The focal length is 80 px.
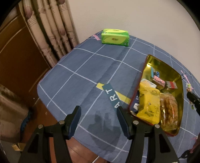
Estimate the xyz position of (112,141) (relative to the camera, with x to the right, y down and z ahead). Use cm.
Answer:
(3.4, 13.1, 14.7)

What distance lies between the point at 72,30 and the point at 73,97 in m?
0.733

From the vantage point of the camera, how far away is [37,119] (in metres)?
0.645

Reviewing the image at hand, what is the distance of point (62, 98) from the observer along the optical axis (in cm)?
21.5

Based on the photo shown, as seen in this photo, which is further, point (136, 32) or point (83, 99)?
point (136, 32)

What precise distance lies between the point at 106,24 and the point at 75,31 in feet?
1.312

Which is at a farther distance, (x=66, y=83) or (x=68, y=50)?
(x=68, y=50)

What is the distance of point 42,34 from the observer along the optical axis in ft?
1.333

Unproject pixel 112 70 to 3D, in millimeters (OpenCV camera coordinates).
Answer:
(47, -52, 251)

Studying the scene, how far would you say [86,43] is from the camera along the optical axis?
14.35 inches

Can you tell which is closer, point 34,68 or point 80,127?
point 80,127

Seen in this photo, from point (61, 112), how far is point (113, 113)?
14.4 cm

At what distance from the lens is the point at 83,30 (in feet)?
1.891

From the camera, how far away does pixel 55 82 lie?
25.0 cm

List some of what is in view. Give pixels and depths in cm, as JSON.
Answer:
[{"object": "tin", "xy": [162, 64], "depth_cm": 20.9}]

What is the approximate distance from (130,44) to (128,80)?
0.243 m

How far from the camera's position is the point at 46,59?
568mm

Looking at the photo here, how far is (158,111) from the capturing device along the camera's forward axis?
131mm
